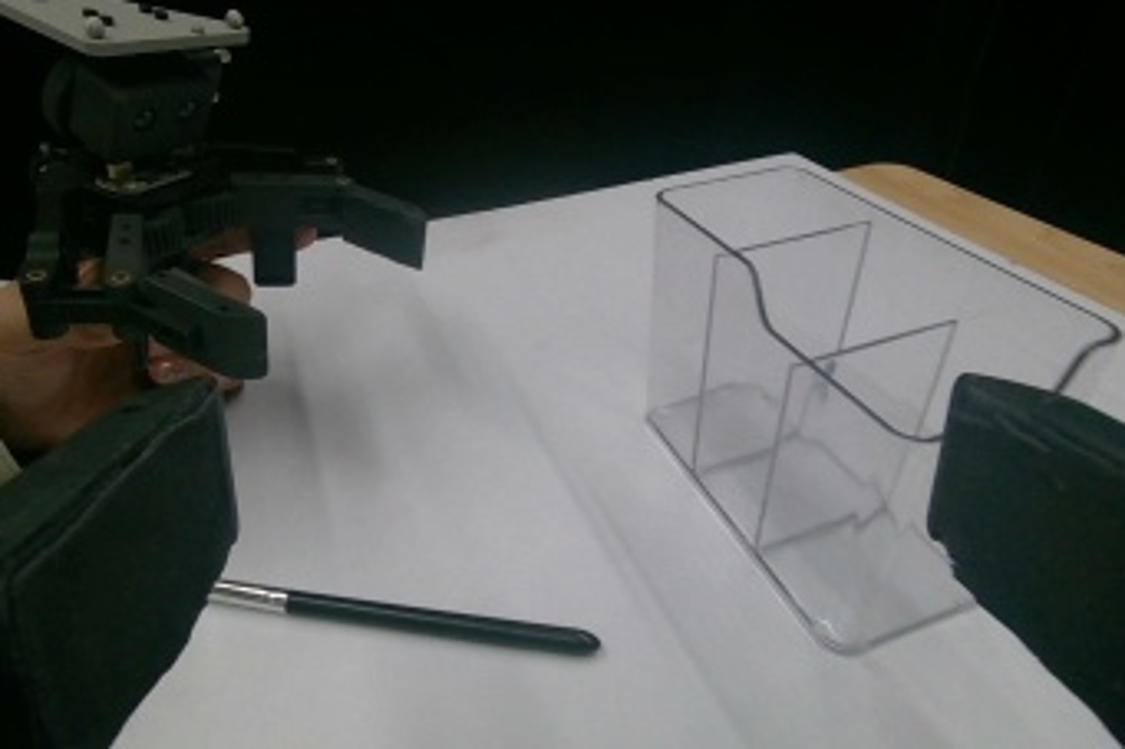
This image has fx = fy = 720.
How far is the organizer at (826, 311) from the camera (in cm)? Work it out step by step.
Real size ≈ 12.0 cm
Edge pixels: (741, 540), (913, 221)
Size in pixels = √((913 − 741)² + (540 − 221)²) = 362 px
Depth = focal length × real size ÷ size in pixels = 720 × 12.0 ÷ 362 = 23.9 cm
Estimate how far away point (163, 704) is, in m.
0.21
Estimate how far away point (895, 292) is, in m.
0.24
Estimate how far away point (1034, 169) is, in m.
1.27
